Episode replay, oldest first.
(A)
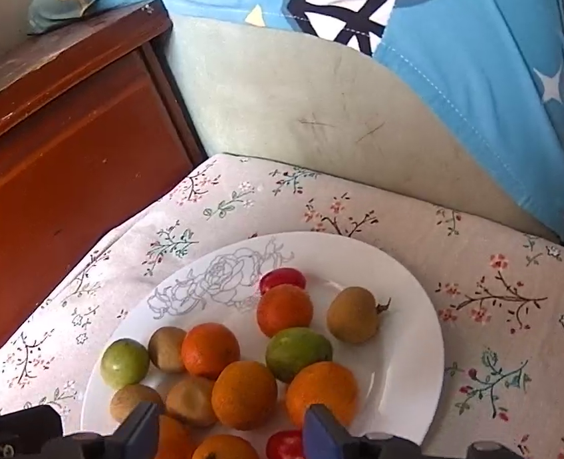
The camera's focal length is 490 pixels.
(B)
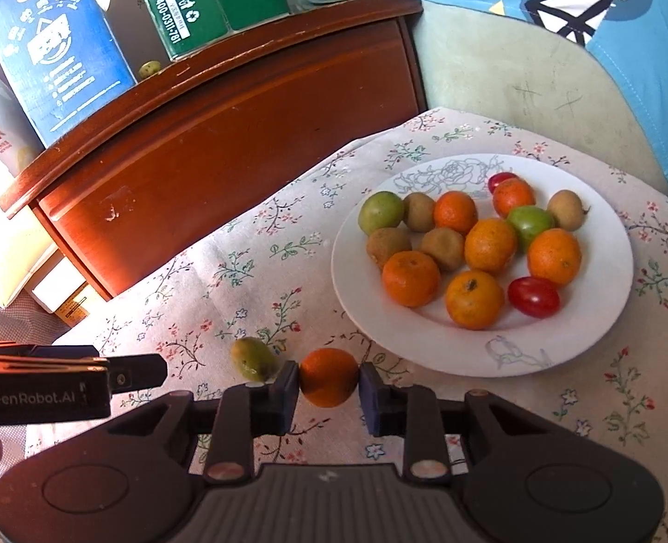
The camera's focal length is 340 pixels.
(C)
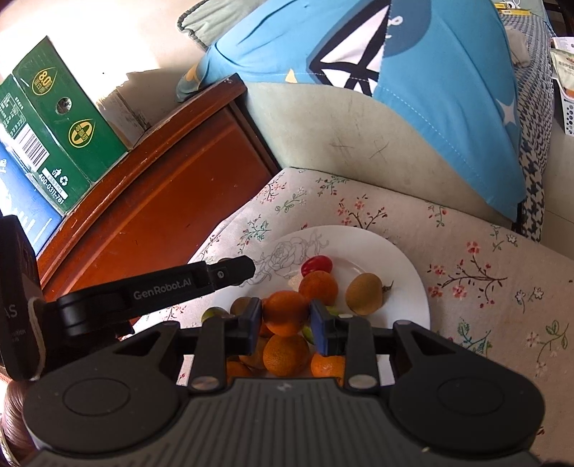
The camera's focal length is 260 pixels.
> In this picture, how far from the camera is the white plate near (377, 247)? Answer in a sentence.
The white plate near (377, 247) sits about 20.4 cm away.
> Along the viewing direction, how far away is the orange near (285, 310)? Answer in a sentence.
That's 12.8 cm.
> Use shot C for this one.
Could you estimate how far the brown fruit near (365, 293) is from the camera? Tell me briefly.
17.1 cm from the camera.
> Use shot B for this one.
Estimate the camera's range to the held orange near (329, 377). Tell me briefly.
Approximately 12.5 cm.
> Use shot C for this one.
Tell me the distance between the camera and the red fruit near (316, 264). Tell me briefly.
21.5 cm.
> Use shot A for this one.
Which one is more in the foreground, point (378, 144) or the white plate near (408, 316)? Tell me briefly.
The white plate near (408, 316), I think.
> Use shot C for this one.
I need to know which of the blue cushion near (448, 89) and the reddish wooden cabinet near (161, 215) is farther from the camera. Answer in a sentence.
That's the reddish wooden cabinet.
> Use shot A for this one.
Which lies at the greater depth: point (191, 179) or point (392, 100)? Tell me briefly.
Point (191, 179), by depth.
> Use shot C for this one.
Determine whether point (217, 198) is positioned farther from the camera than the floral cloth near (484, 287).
yep
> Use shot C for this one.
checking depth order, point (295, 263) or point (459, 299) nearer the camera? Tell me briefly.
Point (459, 299), I think.
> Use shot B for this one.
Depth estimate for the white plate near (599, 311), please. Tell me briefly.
Close to 14.1 cm.
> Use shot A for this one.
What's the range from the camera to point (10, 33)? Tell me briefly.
About 62.5 cm.
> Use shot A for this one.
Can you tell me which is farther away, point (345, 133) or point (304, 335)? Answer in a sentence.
Point (345, 133) sits farther back.
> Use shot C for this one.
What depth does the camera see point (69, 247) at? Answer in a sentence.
It's 24.8 cm away.
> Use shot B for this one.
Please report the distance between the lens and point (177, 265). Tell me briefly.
31.6 cm from the camera.
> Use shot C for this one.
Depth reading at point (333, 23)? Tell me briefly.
Looks like 14.2 cm.
